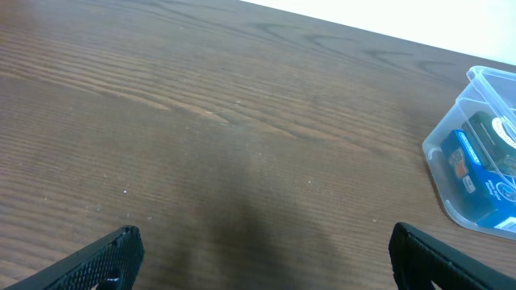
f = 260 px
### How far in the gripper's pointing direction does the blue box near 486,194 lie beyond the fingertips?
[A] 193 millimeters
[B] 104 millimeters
[B]

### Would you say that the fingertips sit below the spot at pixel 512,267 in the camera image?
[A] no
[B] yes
[A]

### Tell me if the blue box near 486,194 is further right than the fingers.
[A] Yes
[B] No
[A]

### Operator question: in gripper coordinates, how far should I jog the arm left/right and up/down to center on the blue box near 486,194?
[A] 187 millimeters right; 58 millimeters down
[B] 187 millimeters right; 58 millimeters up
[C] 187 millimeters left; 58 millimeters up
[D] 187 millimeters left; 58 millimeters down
[A]

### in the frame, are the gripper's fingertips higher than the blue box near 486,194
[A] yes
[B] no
[B]

